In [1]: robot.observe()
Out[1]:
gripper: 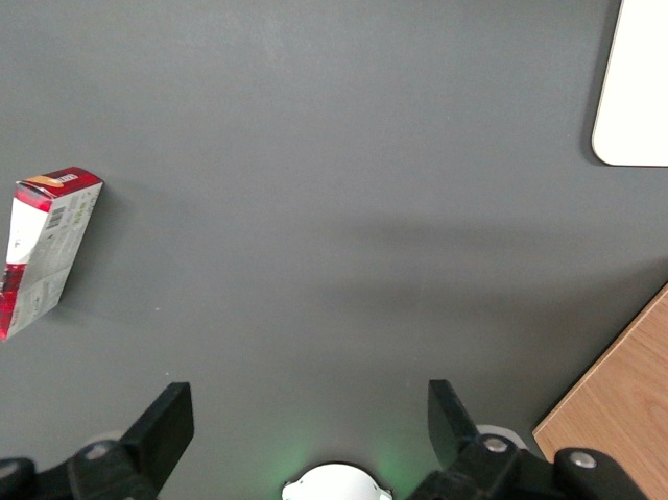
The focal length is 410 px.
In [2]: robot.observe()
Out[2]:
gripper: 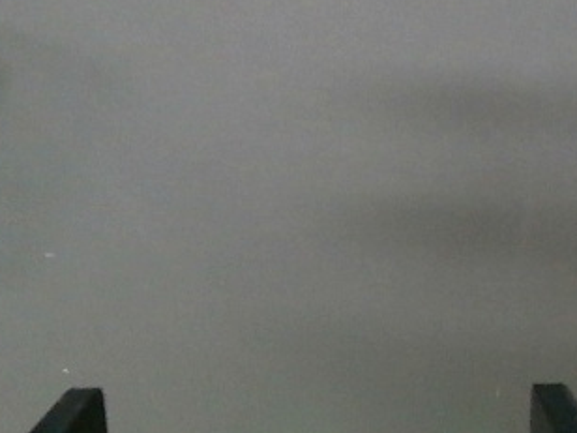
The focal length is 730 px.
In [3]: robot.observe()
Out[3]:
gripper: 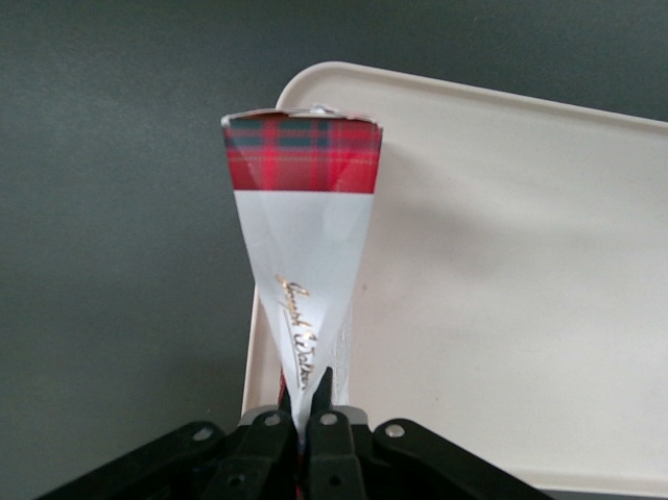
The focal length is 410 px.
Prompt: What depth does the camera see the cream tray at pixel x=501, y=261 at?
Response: 26.7 centimeters

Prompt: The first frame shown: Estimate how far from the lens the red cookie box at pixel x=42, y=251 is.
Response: 47.9 centimeters

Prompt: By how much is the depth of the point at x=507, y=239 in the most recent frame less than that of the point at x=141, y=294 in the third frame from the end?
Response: 32.1 centimeters

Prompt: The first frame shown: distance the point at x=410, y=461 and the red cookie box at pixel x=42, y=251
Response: 61.5 centimeters

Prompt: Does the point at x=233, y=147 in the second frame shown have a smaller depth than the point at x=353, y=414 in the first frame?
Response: yes

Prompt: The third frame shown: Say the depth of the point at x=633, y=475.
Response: 31.8 centimeters

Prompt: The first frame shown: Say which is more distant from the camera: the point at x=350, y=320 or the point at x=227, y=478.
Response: the point at x=227, y=478

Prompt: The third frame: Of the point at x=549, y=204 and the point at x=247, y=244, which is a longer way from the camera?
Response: the point at x=549, y=204

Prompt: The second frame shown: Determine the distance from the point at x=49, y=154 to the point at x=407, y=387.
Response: 34.8 centimeters

